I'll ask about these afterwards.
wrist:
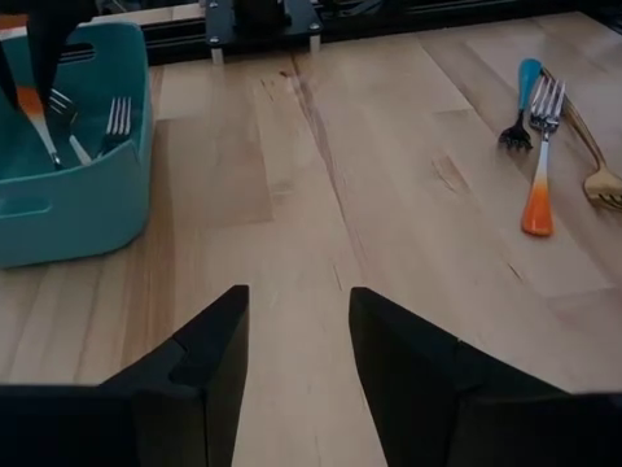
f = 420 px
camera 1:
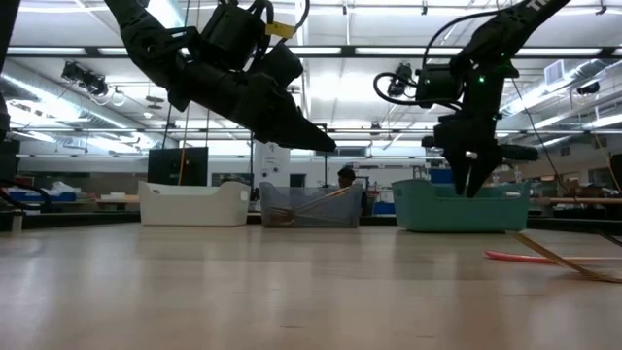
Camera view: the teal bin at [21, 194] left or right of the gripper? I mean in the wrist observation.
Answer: Left
